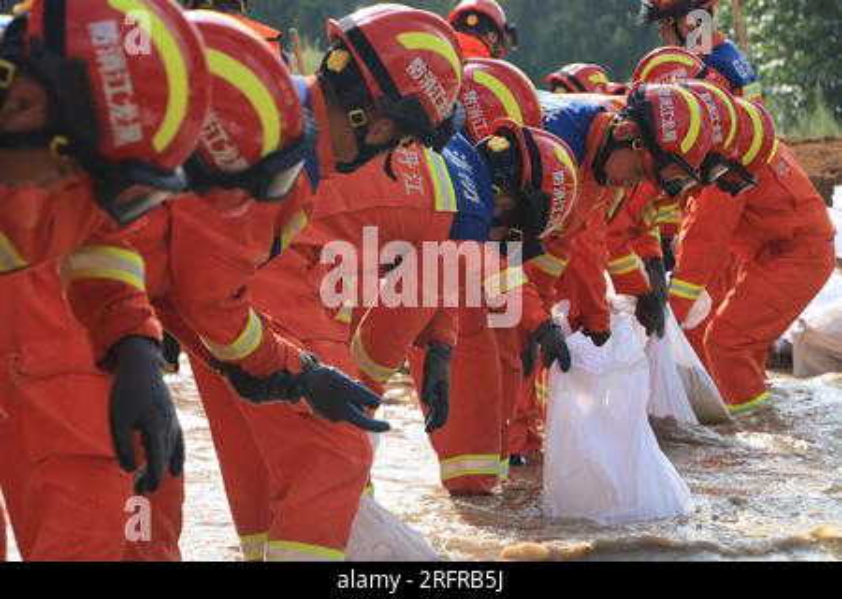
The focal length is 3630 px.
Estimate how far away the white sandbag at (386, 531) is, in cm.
1036.7
